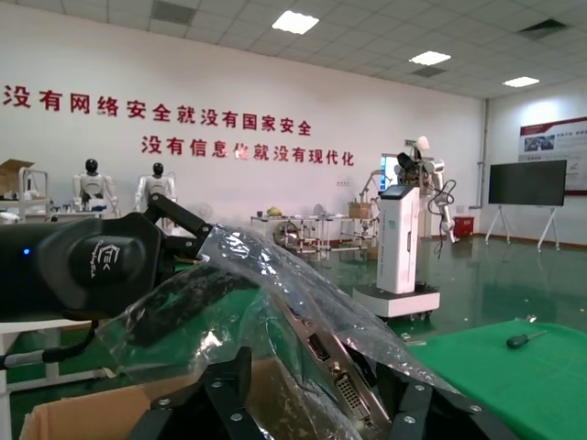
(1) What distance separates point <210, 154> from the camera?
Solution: 6.85 m
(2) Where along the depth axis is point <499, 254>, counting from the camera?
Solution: 6.80 m
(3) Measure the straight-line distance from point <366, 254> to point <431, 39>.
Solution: 3.89 m
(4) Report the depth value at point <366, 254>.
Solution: 6.66 m
